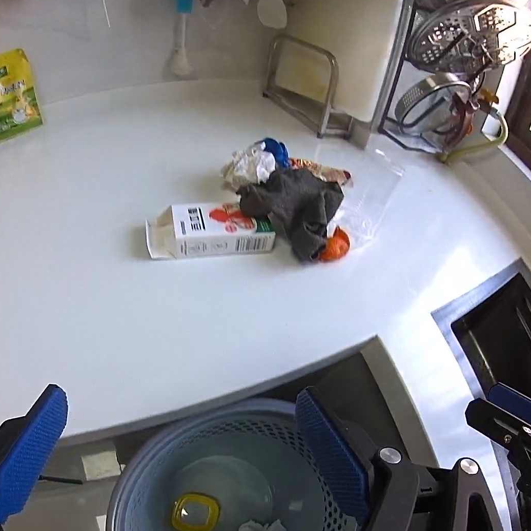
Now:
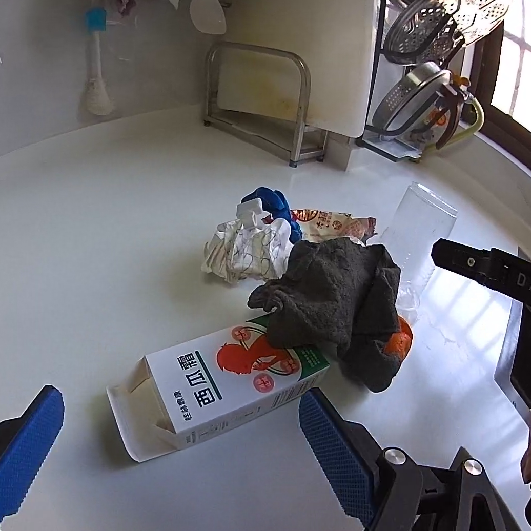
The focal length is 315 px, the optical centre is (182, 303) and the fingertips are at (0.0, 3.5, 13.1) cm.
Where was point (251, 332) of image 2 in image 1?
[234, 207]
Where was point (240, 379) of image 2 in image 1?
[218, 224]
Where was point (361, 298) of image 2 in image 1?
[307, 202]
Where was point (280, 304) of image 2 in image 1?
[248, 189]
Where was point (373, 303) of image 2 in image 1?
[313, 206]
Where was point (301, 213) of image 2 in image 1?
[299, 162]
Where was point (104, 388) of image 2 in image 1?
[144, 222]
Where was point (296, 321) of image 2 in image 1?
[254, 197]
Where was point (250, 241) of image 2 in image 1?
[248, 162]
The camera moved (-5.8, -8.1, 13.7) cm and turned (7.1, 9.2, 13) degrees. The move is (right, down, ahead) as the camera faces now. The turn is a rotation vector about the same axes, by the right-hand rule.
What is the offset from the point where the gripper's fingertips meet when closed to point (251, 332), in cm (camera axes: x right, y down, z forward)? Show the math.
In image 1: (234, 207)
Lens distortion: too large to triangulate
Depth ≈ 18.5 cm
Right of the camera ≈ 4.2 cm
Down from the camera ≈ 1.8 cm
Offset = (right, down, depth) - fingertips = (4.2, 1.8, 18.5) - (0.0, 3.5, 13.1) = (4.2, -1.7, 5.4) cm
Between the fingers? no
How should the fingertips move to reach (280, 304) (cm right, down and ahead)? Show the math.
In image 1: (248, 189)
Lens distortion: small
With the camera's turn undone = (248, 189) rotated by (-7.1, -9.2, -13) degrees = (174, 227)
Parallax in x = 174 - 280 = -106 px
Pixels from centre = 174 - 182 = -8 px
Depth = (focal length * move right - pixels from centre * move ahead) / parallax = (315 * (-5.8) - (-8) * 13.7) / (-106) = (-1827 - (-109.6)) / (-106) = -1717.4 / (-106) = 16.2 cm
Right of the camera ≈ 5.3 cm
Down from the camera ≈ 0.0 cm
Offset = (right, down, depth) - fingertips = (5.3, 0.0, 16.2) - (0.0, 3.5, 13.1) = (5.3, -3.5, 3.1) cm
Between the fingers? no
